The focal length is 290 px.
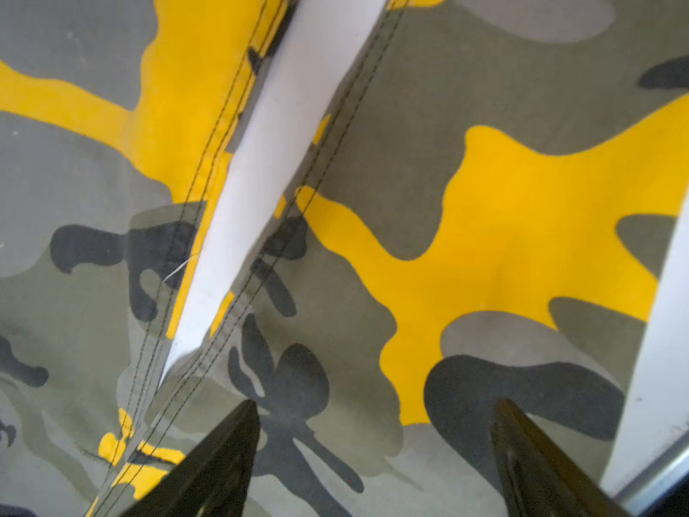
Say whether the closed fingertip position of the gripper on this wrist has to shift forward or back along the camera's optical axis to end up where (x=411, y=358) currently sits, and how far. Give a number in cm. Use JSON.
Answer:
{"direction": "forward", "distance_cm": 3.5}

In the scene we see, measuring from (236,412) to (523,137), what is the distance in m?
0.121

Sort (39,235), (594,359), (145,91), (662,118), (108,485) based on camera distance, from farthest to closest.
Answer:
1. (108,485)
2. (39,235)
3. (145,91)
4. (594,359)
5. (662,118)

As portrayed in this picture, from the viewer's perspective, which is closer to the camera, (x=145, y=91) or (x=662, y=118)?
(x=662, y=118)

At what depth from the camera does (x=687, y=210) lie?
87 mm

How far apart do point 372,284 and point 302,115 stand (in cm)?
7.1

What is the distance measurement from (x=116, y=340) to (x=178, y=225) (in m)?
0.076

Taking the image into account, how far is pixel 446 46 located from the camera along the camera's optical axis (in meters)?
0.094

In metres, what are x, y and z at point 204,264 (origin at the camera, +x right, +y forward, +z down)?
(-0.066, 0.146, 0.002)

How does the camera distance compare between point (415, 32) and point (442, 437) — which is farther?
point (442, 437)

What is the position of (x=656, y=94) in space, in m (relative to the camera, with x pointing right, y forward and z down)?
(0.097, 0.080, -0.048)

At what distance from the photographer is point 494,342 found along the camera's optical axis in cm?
11.7

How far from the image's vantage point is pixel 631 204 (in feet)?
0.294

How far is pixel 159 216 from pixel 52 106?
6.5 cm

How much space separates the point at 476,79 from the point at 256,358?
5.85 inches

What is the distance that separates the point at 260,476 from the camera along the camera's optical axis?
16.9cm

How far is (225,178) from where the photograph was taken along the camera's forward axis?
0.433ft

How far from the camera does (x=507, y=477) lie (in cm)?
8.0

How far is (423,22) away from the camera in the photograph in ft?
0.312

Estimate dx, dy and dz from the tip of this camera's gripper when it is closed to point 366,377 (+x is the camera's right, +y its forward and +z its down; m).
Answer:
(0.003, 0.044, 0.005)

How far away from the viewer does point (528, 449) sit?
0.069 meters

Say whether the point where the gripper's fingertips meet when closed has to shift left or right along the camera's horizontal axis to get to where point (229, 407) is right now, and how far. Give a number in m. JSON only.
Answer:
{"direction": "left", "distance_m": 0.069}

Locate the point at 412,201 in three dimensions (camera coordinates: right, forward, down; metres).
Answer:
(0.027, 0.112, -0.021)

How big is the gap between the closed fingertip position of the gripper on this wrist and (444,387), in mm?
50

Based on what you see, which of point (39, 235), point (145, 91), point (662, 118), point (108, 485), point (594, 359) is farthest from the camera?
point (108, 485)

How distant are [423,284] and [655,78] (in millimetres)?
97
